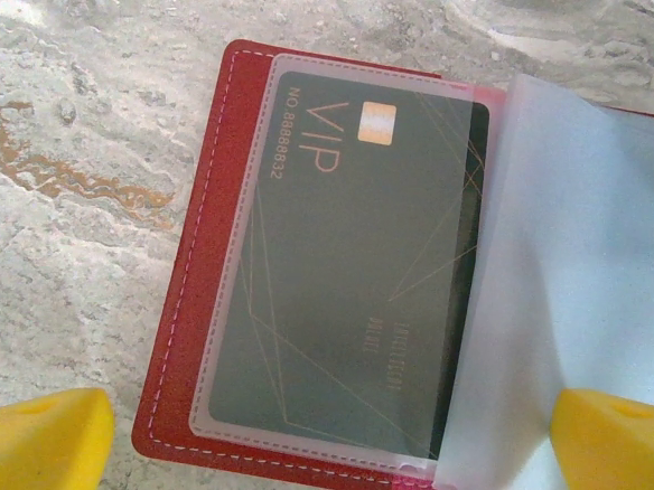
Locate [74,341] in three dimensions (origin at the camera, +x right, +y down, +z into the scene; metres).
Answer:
(-0.061, 0.024, 0.105)

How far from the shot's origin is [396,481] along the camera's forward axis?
0.310 feet

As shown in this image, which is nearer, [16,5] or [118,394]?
[118,394]

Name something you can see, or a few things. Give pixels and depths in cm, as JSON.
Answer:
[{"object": "wallet", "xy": [190, 317], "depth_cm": 10.2}]

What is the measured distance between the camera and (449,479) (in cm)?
9.4

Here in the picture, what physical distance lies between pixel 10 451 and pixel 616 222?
5.11 inches

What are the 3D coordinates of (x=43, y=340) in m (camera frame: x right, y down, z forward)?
(-0.069, 0.023, 0.105)

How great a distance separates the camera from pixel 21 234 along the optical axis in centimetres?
11.1

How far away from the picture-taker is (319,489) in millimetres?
99

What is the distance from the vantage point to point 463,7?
13.0cm

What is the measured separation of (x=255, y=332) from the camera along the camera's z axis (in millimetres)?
101

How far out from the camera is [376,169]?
0.11 meters

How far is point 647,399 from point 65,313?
0.454 ft

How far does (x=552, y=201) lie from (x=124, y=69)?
119mm

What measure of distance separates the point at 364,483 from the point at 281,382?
28mm

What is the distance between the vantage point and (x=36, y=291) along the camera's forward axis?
10.8cm

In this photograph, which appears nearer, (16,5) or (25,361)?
(25,361)
